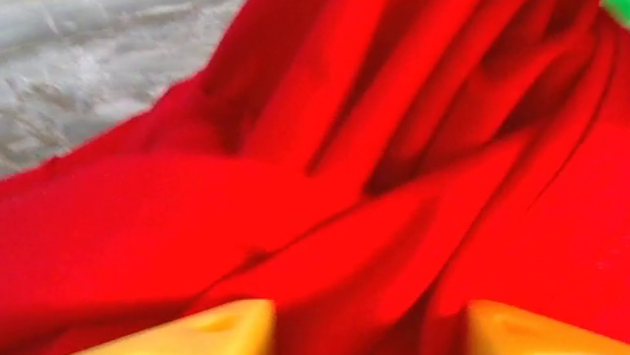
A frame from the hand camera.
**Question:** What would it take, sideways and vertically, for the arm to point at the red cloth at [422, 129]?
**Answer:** Right: 0.9 centimetres and up: 3.7 centimetres

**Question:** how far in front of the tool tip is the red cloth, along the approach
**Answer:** About 0.5 centimetres

